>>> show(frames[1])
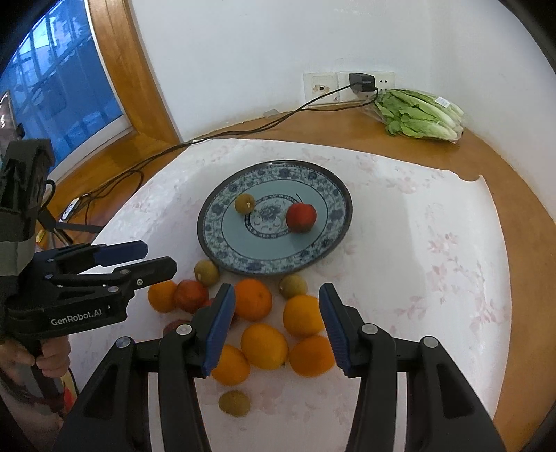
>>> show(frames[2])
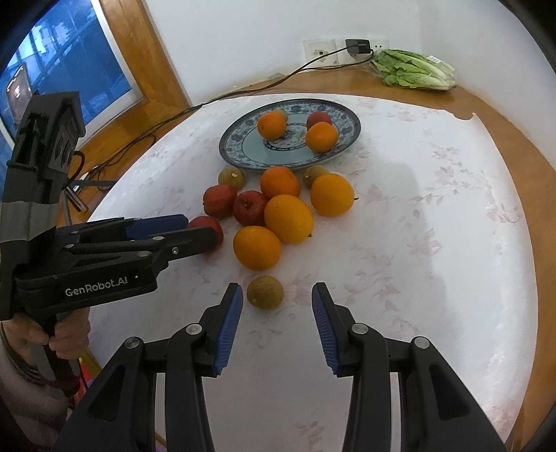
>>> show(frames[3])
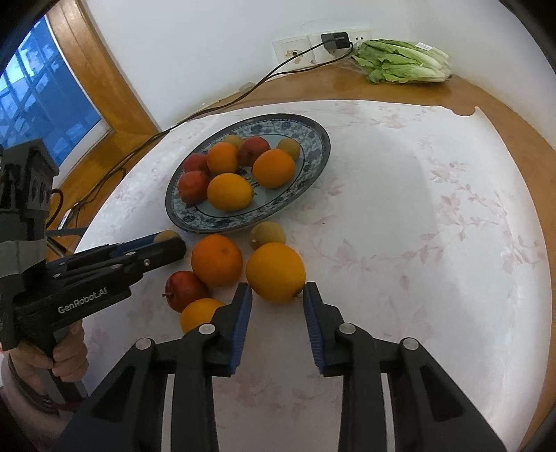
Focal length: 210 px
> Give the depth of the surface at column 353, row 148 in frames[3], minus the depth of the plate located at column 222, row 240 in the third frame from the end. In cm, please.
-4.2
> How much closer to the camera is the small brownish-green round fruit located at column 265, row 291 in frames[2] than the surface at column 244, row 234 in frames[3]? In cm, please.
3.5
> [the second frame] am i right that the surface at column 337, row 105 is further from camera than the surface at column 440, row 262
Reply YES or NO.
YES
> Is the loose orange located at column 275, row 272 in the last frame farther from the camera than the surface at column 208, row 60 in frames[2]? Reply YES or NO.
NO
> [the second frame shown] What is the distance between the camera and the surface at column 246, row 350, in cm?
13.3
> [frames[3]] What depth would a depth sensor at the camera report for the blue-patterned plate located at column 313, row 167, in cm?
17.4
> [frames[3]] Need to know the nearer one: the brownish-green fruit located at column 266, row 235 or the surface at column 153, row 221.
brownish-green fruit located at column 266, row 235
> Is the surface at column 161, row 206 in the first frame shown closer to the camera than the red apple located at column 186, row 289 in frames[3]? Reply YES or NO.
NO
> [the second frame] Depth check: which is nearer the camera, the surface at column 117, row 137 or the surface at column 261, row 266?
surface at column 261, row 266
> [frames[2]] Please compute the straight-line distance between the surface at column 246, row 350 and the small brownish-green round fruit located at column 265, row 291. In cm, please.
4.6
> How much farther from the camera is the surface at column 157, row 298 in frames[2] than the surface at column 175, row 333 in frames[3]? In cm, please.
3.1
